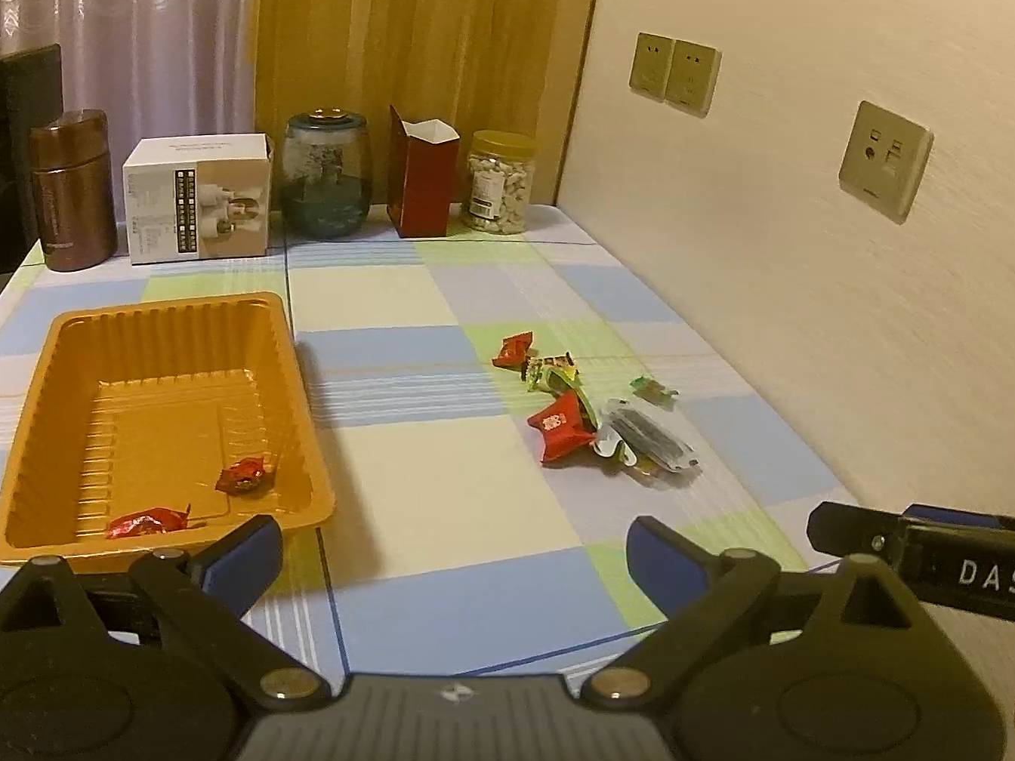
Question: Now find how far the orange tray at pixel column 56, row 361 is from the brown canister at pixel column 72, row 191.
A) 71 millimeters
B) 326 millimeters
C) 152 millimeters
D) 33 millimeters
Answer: B)

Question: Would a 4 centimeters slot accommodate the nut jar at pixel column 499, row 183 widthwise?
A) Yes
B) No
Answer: B)

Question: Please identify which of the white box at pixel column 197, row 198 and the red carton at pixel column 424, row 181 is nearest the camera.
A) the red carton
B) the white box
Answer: B)

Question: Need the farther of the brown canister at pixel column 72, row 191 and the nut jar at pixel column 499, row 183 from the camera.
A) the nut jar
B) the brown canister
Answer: A)

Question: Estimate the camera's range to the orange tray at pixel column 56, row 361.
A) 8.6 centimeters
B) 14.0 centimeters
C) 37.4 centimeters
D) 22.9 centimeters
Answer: C)

